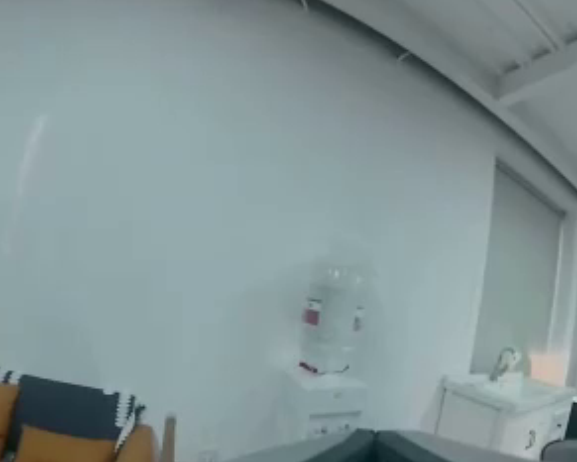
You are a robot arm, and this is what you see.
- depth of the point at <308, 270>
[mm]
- 1403 millimeters.
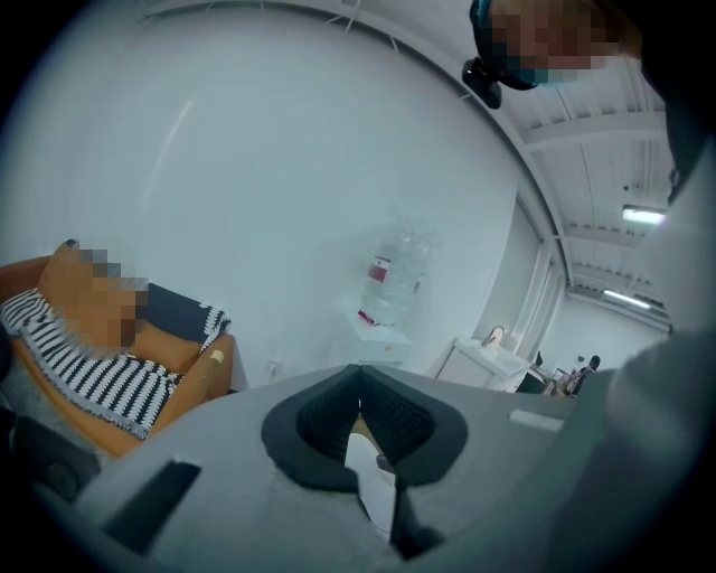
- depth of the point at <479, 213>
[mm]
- 1110 millimeters.
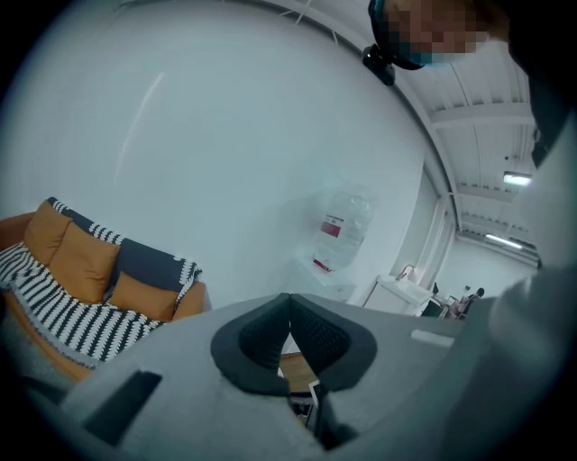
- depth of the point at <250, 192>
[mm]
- 710 millimeters.
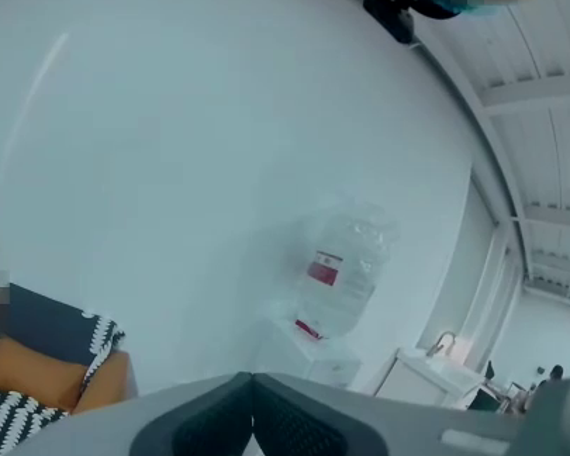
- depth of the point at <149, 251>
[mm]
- 649 millimeters.
